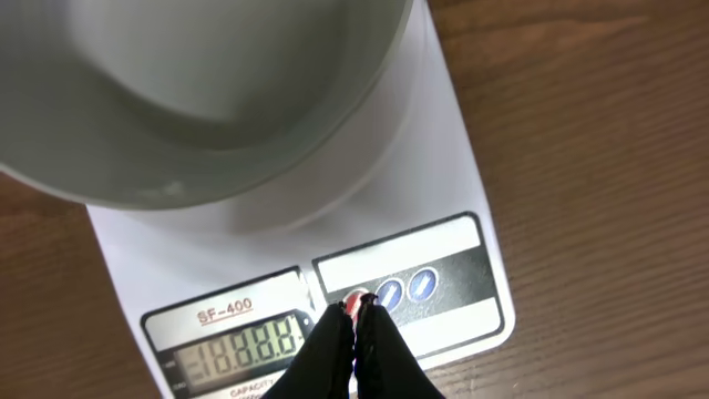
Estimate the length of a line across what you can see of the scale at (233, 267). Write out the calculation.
Real size ≈ 14.9 cm
Edges: (116, 287), (475, 167)
Size in pixels = √((475 − 116)² + (287 − 167)²) = 379 px
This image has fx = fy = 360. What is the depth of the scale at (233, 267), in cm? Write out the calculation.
Depth = focal length × real size / size in pixels = 360 × 14.9 / 379 = 14.2 cm
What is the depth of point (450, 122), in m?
0.139
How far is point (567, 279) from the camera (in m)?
0.165
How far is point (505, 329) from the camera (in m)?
0.150
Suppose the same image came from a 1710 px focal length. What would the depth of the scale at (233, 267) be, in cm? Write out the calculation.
Depth = focal length × real size / size in pixels = 1710 × 14.9 / 379 = 67.2 cm
